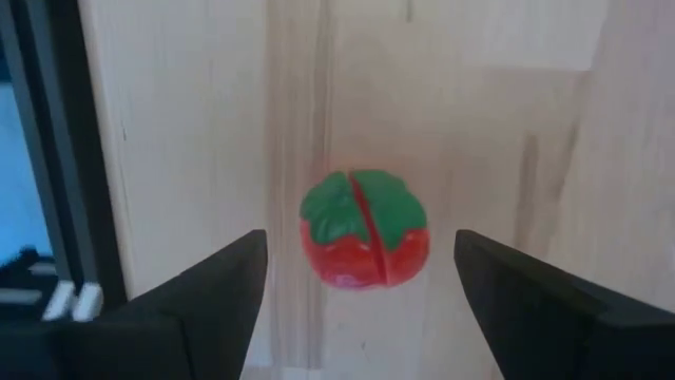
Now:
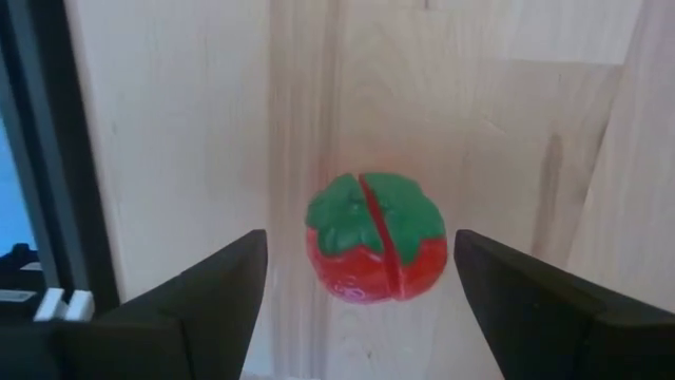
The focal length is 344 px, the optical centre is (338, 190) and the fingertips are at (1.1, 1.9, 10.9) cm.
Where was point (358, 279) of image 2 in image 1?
[347, 266]
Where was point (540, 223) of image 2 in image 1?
[520, 219]
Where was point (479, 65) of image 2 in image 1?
[459, 71]
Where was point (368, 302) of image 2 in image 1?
[358, 288]
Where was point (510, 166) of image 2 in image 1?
[491, 165]
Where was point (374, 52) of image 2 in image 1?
[363, 58]
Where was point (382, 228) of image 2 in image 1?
[369, 219]
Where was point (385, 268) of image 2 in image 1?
[372, 256]
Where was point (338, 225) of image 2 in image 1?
[329, 216]
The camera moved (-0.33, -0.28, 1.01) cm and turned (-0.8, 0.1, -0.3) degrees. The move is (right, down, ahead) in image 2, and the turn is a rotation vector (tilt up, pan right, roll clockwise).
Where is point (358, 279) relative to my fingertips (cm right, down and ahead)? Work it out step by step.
Match in image 1: (347, 266)
Lens distortion: small
Corrected for the turn = (347, 266) rotated by (0.8, -0.1, 0.3) degrees = (346, 261)
Shift in y = 261 - 279 = -18 px
Pixels from centre = 261 - 190 = 71 px
Depth = (focal length · move down - pixels from centre · move ahead) / shift = (344 · (-0.28) - 71 · 1.01) / (-18) = (-96.32 - 71.71) / (-18) = -168.03 / (-18) = 9.3 cm
Right of the camera = (x - centre x) · depth / focal length = (358 - 338) · 9.3 / 344 = 0.5 cm
Down from the camera = (y - centre y) · depth / focal length = (279 - 190) · 9.3 / 344 = 2.4 cm
Offset = (right, down, depth) - fingertips = (0.5, 2.4, 9.3) - (1.1, 1.9, 10.9) = (-0.6, 0.5, -1.6) cm
Between the fingers? yes
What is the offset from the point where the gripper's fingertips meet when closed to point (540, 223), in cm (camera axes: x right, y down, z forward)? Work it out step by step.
Match in image 1: (520, 219)
Lens distortion: small
Corrected for the turn = (520, 219) rotated by (0.8, -0.1, 0.3) degrees = (519, 215)
Shift in x = 519 - 540 = -21 px
Pixels from centre = 519 - 338 = 181 px
Depth = (focal length · move right - pixels from centre · move ahead) / shift = (344 · (-0.33) - 181 · 1.01) / (-21) = (-113.52 - 182.81) / (-21) = -296.33 / (-21) = 14.1 cm
Right of the camera = (x - centre x) · depth / focal length = (540 - 338) · 14.1 / 344 = 8.3 cm
Down from the camera = (y - centre y) · depth / focal length = (223 - 190) · 14.1 / 344 = 1.4 cm
Offset = (right, down, depth) - fingertips = (8.3, 1.4, 14.1) - (1.1, 1.9, 10.9) = (7.2, -0.5, 3.2) cm
Between the fingers? no
